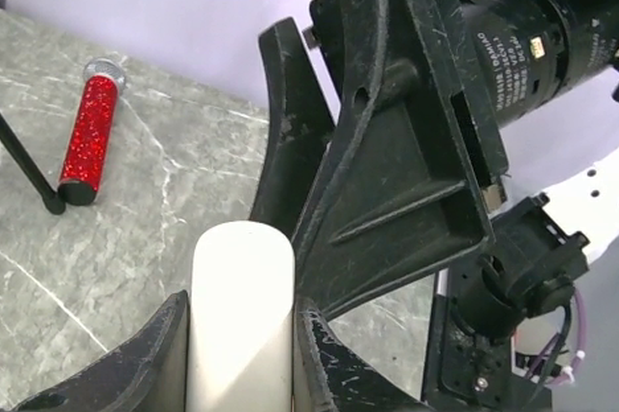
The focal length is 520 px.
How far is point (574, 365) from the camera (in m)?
0.52
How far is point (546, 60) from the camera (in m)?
0.20
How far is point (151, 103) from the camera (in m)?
0.68
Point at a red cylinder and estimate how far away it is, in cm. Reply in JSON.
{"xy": [80, 181], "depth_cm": 50.7}
